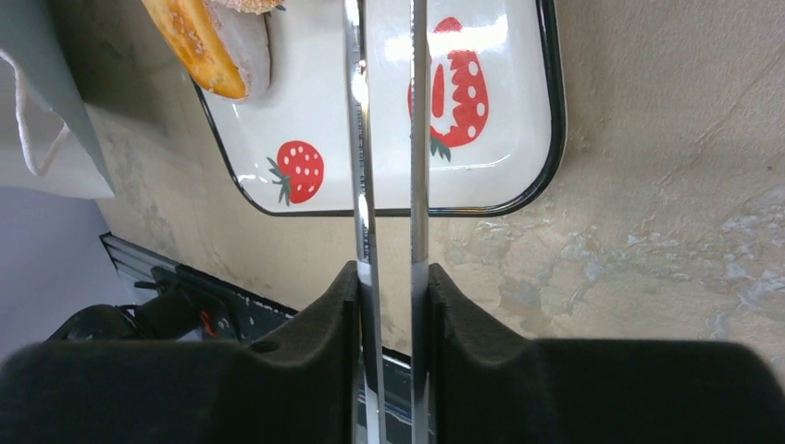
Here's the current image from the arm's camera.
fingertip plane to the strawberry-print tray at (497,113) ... 78 millimetres.
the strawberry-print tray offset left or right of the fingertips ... 47 millimetres to the right.
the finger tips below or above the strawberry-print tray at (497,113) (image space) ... Below.
